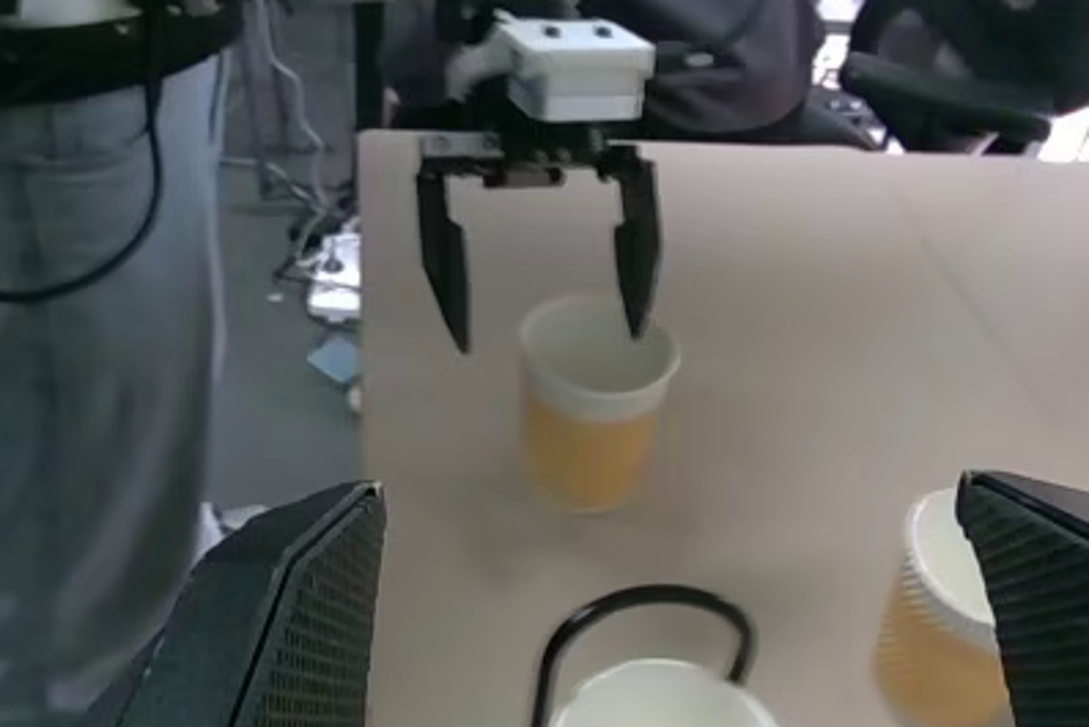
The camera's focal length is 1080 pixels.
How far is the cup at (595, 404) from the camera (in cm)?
48.4
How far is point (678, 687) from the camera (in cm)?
33.9
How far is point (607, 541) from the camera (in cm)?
50.3
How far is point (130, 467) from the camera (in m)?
0.74
